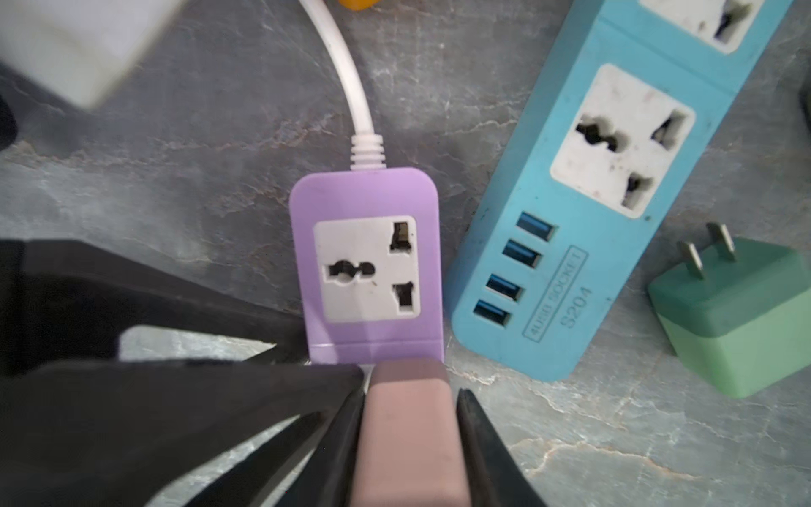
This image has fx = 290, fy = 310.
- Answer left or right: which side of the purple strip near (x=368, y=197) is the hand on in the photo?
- Right
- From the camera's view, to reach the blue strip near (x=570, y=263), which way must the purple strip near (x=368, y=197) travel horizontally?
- Right
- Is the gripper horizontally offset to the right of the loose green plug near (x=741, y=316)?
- No
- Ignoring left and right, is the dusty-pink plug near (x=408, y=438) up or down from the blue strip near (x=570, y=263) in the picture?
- Down
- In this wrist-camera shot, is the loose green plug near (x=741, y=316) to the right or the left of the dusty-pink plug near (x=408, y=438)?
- Right
